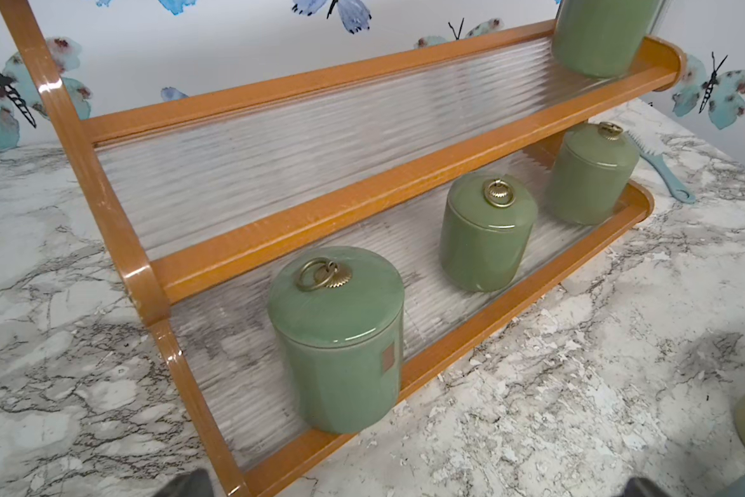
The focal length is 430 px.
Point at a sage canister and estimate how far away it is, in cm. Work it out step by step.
Position in the image: (335, 299)
Opposite edges: (277, 340), (401, 340)
Span in the image = 401 - 277 = 124 px
Physical span ~ 6.9 cm
Depth = focal length * physical span / span in the image = 430 * 6.9 / 124 = 23.9 cm
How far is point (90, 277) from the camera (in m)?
0.370
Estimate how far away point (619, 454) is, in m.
0.313
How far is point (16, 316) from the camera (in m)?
0.336
